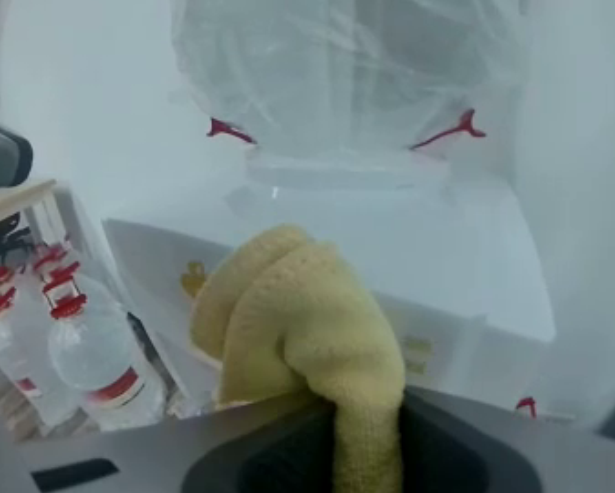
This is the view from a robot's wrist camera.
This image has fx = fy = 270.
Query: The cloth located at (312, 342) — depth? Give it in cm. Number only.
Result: 8.8
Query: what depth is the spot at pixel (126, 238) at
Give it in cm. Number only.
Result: 16.9
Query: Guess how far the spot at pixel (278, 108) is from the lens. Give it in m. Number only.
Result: 0.142
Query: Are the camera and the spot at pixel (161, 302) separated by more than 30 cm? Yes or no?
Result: no
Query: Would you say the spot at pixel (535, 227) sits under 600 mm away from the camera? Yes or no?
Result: yes
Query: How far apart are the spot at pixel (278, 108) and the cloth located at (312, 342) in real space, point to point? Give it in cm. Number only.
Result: 11.9
